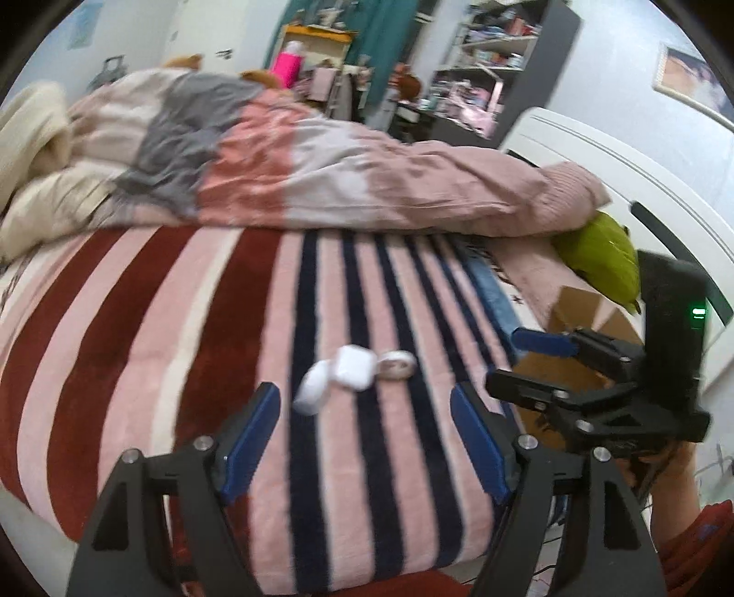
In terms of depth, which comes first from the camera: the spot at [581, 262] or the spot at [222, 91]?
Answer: spot at [222, 91]
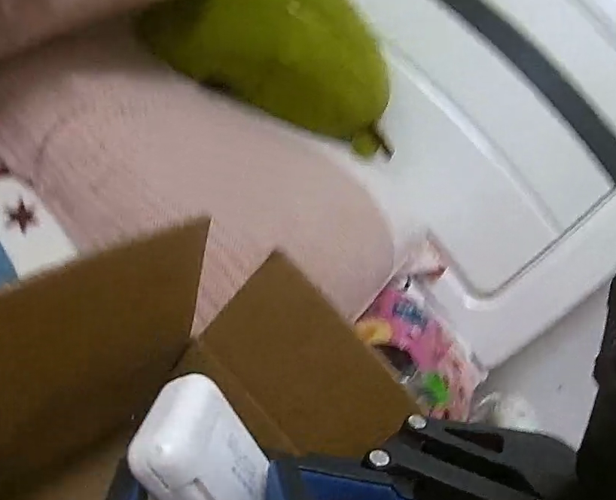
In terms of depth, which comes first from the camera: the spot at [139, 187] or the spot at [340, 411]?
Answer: spot at [340, 411]
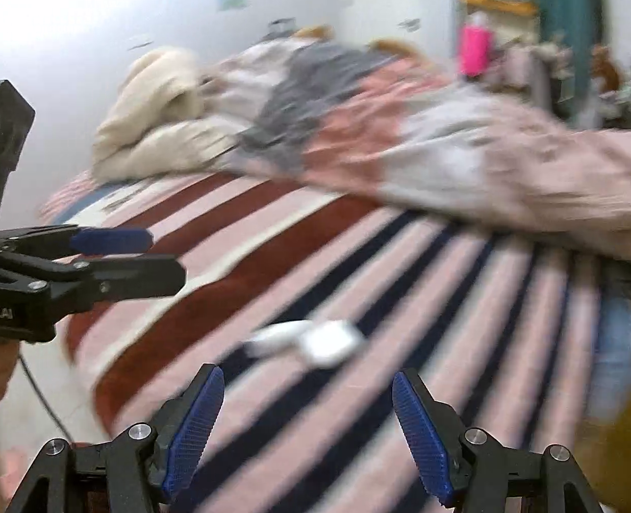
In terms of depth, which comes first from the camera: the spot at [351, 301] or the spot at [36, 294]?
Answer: spot at [36, 294]
